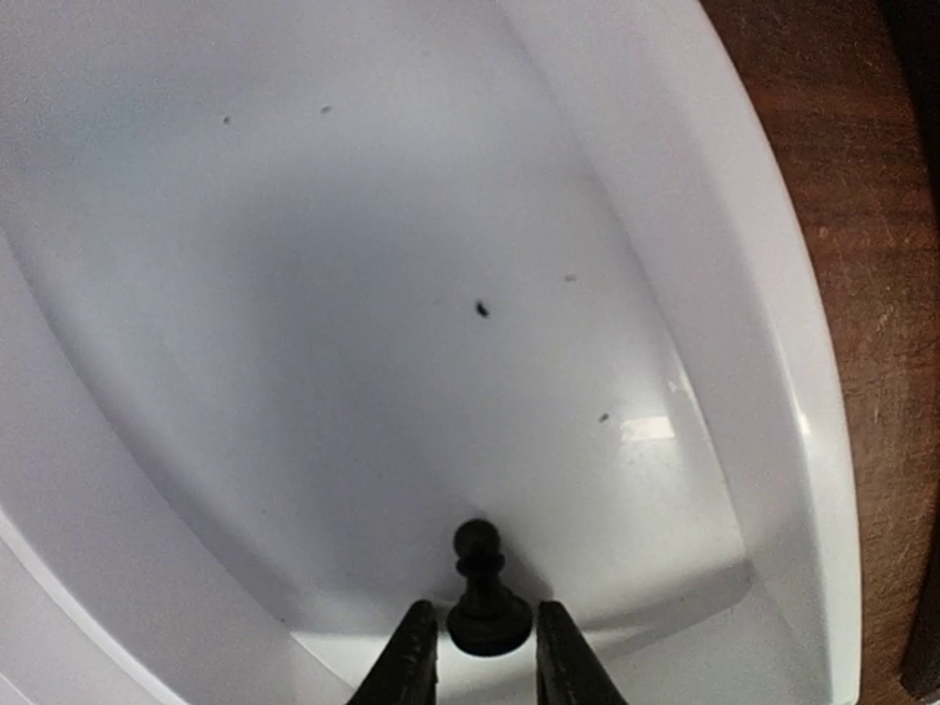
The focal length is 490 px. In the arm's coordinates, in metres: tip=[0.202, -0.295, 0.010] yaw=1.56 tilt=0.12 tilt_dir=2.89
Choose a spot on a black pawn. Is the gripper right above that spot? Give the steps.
Black pawn: at (491, 620)
Where the gripper would land: (488, 623)
Offset right in the image ≈ 0.001 m
Offset up in the image ≈ 0.009 m
Image right, in the arm's axes = (cos(yaw), sin(yaw)) = (cos(1.56), sin(1.56)) = (0.011, 1.000)
Image up, in the arm's axes = (-sin(yaw), cos(yaw)) = (-1.000, 0.011)
Move = offset right × image right + offset up × image up = 0.001 × (0.011, 1.000) + 0.009 × (-1.000, 0.011) = (-0.009, 0.001) m
Goal = tip + move = (0.202, -0.295) + (-0.009, 0.001) = (0.193, -0.294) m
Distance to move = √((-0.009)² + 0.001²) = 0.009 m
Lined up (within 0.02 m)? 0.009 < 0.02, so yes
